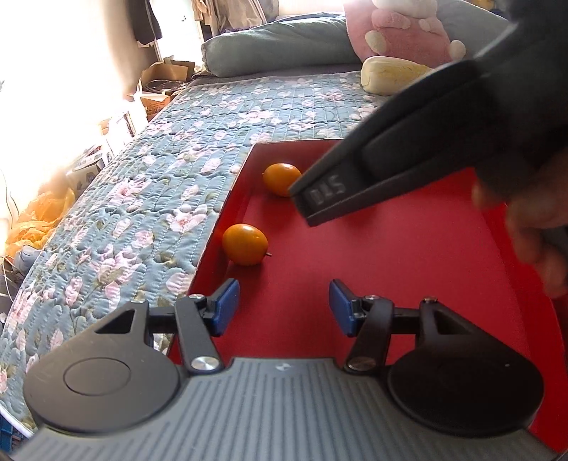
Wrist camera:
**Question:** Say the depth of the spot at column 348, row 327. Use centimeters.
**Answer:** 10.7 cm

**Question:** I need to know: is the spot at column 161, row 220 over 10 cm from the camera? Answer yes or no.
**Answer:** Yes

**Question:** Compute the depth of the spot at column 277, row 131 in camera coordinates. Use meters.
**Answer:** 0.375 m

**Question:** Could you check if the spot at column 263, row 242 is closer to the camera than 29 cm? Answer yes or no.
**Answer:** Yes

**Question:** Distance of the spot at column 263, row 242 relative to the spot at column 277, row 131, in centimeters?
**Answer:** 23.5 cm

